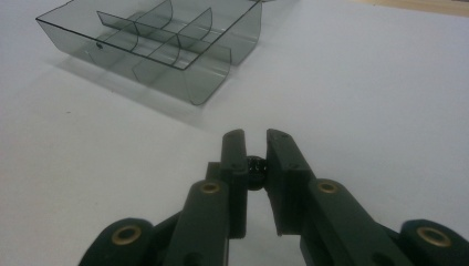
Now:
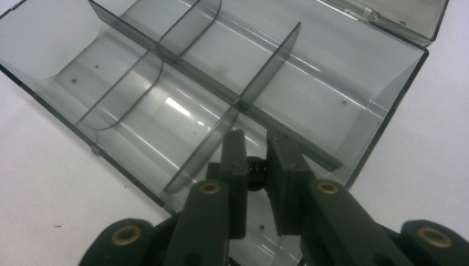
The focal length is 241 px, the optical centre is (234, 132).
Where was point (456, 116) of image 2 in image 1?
[305, 44]
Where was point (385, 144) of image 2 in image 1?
[266, 58]
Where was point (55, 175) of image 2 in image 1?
[68, 93]
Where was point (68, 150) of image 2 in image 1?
[77, 82]
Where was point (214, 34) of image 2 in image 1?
[169, 27]
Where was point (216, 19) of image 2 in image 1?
[170, 21]
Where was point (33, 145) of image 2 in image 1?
[56, 83]
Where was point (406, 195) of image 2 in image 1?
[279, 75]
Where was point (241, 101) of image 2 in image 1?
[178, 37]
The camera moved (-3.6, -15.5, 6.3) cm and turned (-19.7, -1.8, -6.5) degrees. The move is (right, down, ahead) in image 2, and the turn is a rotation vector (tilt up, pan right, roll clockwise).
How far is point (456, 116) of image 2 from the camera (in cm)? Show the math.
Same point in image 1: (305, 44)
Lens distortion: small
Without the rotation = (305, 44) rotated by (19.7, 1.8, 6.5) degrees = (347, -58)
Parallax in y = -58 − 116 = -174 px
Pixels from centre = -58 − 132 = -190 px
Depth = (focal length × move down − pixels from centre × move ahead) / parallax = (241 × (-15.5) − (-190) × 6.3) / (-174) = (-3735.5 − (-1197)) / (-174) = -2538.5 / (-174) = 14.6 cm
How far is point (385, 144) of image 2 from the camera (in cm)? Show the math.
Same point in image 1: (266, 58)
Lens distortion: small
Without the rotation = (266, 58) rotated by (19.7, 1.8, 6.5) degrees = (296, -43)
Parallax in y = -43 − 144 = -187 px
Pixels from centre = -43 − 132 = -175 px
Depth = (focal length × move down − pixels from centre × move ahead) / parallax = (241 × (-15.5) − (-175) × 6.3) / (-187) = (-3735.5 − (-1102.5)) / (-187) = -2633 / (-187) = 14.1 cm
